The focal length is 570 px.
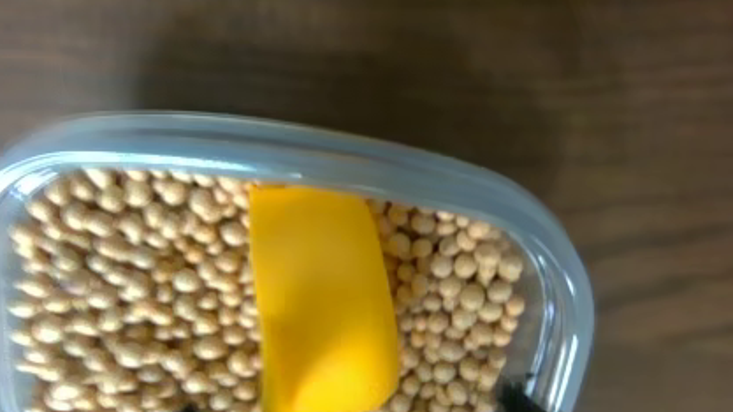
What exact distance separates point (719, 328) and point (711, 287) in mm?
19

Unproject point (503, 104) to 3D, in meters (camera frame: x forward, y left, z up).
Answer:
(0.200, -0.046, 0.034)

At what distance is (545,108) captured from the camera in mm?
201

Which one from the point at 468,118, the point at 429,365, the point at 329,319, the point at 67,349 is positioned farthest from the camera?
the point at 468,118

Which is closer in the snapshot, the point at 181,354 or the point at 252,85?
the point at 181,354

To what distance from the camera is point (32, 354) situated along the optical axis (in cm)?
14.6

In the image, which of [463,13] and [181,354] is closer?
[181,354]

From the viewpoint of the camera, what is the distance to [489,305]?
0.162m

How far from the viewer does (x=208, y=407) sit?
0.537 feet

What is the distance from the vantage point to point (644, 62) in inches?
7.82

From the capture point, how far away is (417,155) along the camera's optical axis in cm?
13.6

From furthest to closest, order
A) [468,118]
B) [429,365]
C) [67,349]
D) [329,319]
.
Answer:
[468,118] → [429,365] → [67,349] → [329,319]

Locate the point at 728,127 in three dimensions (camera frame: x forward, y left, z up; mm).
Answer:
(207, -126, 27)

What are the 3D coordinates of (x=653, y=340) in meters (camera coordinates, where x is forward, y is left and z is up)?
(0.230, -0.114, -0.054)

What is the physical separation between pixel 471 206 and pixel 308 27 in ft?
0.296

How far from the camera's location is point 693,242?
0.219 meters

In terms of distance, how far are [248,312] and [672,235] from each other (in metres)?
0.160

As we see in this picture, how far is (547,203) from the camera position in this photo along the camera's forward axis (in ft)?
0.689

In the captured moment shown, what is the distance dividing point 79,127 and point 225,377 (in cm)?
7.9

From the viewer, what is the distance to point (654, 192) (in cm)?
21.2

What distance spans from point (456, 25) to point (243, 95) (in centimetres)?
7.4

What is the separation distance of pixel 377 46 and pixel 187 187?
82 millimetres

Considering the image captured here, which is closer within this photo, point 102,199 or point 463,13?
point 102,199
